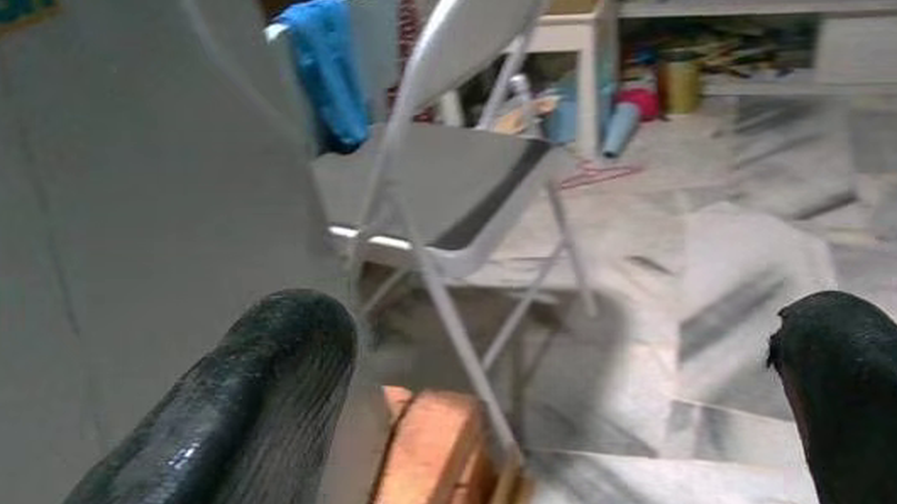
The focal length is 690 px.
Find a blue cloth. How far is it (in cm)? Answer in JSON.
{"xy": [319, 24], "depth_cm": 101.8}
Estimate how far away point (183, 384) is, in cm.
7.2
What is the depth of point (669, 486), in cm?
102.7
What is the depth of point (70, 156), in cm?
41.3
